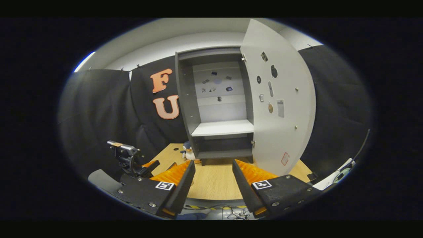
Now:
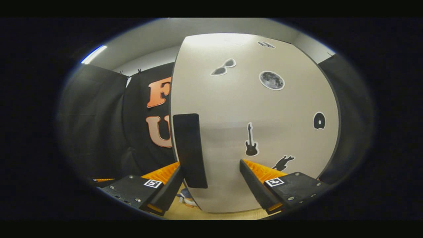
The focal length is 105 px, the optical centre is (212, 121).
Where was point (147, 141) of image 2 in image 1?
[156, 117]
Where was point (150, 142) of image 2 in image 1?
[158, 117]
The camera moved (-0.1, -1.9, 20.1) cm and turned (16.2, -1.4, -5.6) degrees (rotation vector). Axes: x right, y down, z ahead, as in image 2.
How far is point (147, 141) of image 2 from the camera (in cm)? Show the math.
Same point in image 1: (156, 117)
Lens distortion: too large to triangulate
Estimated depth ≈ 71.2 cm
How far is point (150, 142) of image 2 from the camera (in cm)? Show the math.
Same point in image 1: (158, 117)
Lens distortion: too large to triangulate
Estimated depth ≈ 71.7 cm
